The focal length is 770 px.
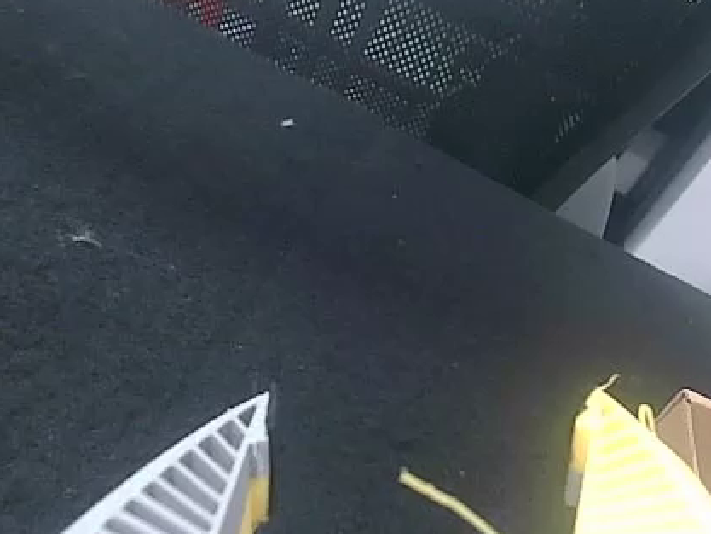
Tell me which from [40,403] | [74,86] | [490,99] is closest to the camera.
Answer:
[40,403]

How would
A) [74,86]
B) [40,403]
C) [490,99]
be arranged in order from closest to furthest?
[40,403] → [74,86] → [490,99]

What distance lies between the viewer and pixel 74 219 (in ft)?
0.965

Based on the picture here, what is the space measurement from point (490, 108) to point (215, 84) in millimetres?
169

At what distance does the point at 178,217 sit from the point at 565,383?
0.584ft

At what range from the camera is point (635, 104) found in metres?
0.434

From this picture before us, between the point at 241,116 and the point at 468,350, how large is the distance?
16.5cm

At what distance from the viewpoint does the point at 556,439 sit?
307mm

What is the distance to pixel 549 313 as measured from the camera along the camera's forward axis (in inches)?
14.42

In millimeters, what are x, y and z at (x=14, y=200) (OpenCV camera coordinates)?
(-127, -25, 290)

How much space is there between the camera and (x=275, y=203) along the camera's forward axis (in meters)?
0.348

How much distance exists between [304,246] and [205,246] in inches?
1.75

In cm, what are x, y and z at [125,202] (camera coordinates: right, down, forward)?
(-9.2, -2.6, 31.1)

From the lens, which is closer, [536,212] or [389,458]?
[389,458]

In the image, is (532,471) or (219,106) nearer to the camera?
(532,471)

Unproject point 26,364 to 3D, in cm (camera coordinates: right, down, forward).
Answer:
(-10.2, 3.0, 24.2)

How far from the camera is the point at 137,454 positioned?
23.3cm

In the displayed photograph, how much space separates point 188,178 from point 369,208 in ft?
0.286

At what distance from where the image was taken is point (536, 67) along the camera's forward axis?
44.4 cm

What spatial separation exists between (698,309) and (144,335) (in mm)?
300

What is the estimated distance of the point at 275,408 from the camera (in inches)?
10.43

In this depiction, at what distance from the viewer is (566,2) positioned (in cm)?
41.5
